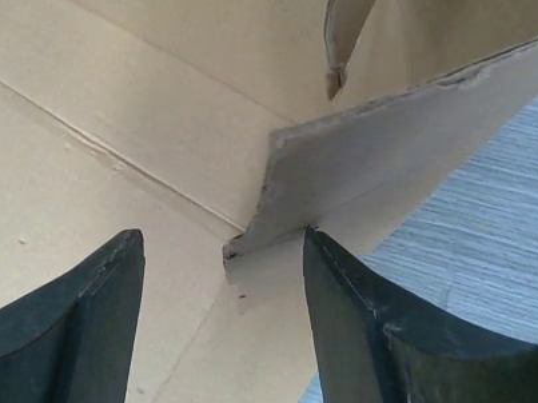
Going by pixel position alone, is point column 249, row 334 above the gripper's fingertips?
no

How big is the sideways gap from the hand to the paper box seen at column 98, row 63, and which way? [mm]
left 68 millimetres

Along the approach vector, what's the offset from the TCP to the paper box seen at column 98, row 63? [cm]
14.8 centimetres

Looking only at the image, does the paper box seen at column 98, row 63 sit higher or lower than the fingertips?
higher

